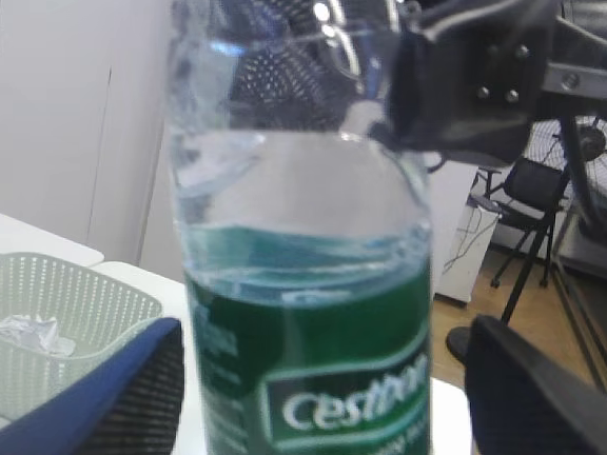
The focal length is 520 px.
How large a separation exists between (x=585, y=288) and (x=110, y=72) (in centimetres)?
369.2

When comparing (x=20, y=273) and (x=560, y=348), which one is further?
(x=560, y=348)

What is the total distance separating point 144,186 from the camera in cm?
196.6

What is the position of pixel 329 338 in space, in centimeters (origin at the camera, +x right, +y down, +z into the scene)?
(0.5, 2.1, 9.9)

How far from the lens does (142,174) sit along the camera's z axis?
1920 mm

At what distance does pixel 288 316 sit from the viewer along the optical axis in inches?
3.85

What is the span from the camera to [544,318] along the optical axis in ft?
10.340

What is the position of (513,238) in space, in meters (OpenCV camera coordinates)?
(1.426, 0.075, 3.498)

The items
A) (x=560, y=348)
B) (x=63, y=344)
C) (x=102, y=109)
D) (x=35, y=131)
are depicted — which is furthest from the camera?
(x=560, y=348)

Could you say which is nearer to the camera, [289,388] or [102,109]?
[289,388]

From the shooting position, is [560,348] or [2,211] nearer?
[2,211]

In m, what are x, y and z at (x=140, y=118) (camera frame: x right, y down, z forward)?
(-0.554, -0.372, 1.781)

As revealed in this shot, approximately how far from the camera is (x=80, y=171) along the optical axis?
5.314ft

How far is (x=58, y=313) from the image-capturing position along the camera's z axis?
61.8cm

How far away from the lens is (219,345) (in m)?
0.102

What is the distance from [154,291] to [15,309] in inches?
8.54

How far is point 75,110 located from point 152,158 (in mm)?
457

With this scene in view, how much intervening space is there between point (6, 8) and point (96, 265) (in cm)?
73.5

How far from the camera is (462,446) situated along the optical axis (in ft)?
1.979

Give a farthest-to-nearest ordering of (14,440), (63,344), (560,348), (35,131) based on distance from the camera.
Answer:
1. (560,348)
2. (35,131)
3. (63,344)
4. (14,440)

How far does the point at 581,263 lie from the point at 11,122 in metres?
4.008

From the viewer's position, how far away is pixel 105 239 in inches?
73.46

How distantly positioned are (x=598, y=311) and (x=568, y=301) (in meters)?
0.184
